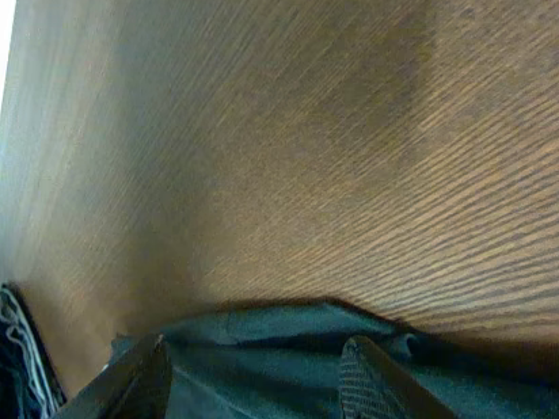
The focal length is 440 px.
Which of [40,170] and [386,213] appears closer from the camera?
[386,213]

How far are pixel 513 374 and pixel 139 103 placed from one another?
266 millimetres

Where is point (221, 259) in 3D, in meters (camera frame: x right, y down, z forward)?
(-0.038, 0.033, 0.292)

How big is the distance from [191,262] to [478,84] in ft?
0.735

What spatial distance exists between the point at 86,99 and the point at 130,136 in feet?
0.218

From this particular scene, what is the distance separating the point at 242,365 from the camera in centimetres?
29.8

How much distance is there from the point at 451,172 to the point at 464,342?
0.244 feet

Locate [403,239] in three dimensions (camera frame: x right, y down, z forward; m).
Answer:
(0.054, 0.013, 0.196)

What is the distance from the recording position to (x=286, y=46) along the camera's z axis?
0.206 meters

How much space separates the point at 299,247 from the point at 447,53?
12.2 centimetres

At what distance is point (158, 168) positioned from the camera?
0.310 m

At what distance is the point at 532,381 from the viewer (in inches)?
7.04

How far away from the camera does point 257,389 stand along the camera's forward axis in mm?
285

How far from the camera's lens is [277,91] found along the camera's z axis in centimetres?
21.8

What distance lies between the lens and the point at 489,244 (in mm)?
173

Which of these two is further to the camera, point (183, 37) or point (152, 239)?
point (152, 239)

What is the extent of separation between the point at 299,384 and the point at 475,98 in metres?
0.186

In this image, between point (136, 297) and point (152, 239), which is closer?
point (152, 239)

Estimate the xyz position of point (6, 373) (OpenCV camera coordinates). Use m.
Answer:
(-0.427, 0.257, 0.668)

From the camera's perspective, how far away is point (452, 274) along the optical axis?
0.187 metres

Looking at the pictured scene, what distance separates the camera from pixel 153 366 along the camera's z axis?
3.44 inches

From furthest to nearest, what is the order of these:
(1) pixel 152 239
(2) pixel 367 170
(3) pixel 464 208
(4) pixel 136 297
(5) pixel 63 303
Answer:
(5) pixel 63 303, (4) pixel 136 297, (1) pixel 152 239, (2) pixel 367 170, (3) pixel 464 208

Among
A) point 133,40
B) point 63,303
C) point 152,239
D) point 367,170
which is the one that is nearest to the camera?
point 367,170
